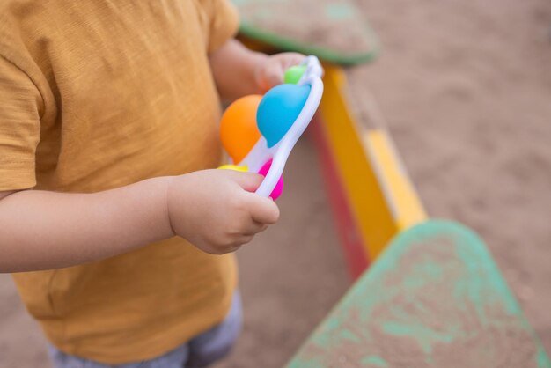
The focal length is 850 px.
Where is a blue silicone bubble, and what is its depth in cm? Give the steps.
Position in the image: (280, 110)
Endpoints: (263, 136), (297, 85)
Span in the image = √((297 − 263)² + (136 − 85)²) = 61 px
True span ≈ 4.3 cm
Distance from the camera = focal length × true span ÷ span in the image = 850 × 4.3 ÷ 61 = 59.9 cm
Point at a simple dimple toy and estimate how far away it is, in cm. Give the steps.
Position in the image: (271, 125)
Endpoints: (241, 169), (317, 58)
Span in the image = √((317 − 241)² + (169 − 58)²) = 135 px
True span ≈ 9.7 cm
Distance from the camera = focal length × true span ÷ span in the image = 850 × 9.7 ÷ 135 = 61.1 cm
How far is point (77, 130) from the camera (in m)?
0.606
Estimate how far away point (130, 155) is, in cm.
64.9
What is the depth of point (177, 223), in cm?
59.5
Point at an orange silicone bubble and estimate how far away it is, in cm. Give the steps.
Position in the image: (240, 127)
Endpoints: (233, 161), (247, 96)
Span in the image = √((247 − 233)² + (161 − 96)²) = 66 px
True span ≈ 5.2 cm
Distance from the camera = focal length × true span ÷ span in the image = 850 × 5.2 ÷ 66 = 67.0 cm
